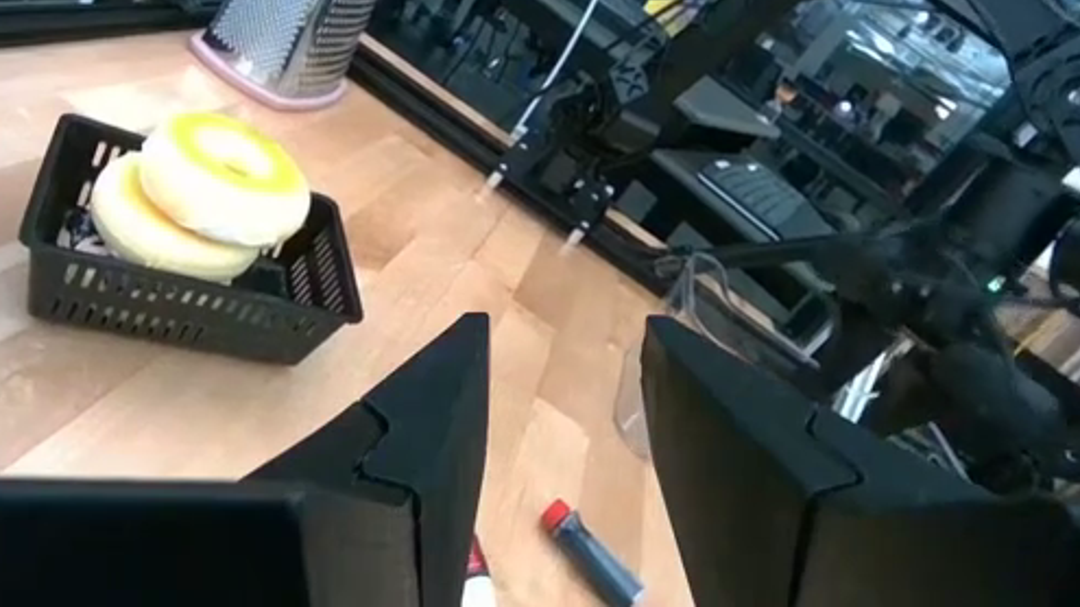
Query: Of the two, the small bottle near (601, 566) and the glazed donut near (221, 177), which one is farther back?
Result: the small bottle
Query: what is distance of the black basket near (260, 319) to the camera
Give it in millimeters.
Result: About 350 mm.
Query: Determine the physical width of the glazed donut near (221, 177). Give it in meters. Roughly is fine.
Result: Roughly 0.08 m.
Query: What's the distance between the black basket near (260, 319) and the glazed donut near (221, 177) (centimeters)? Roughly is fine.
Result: About 7 cm, straight-line.
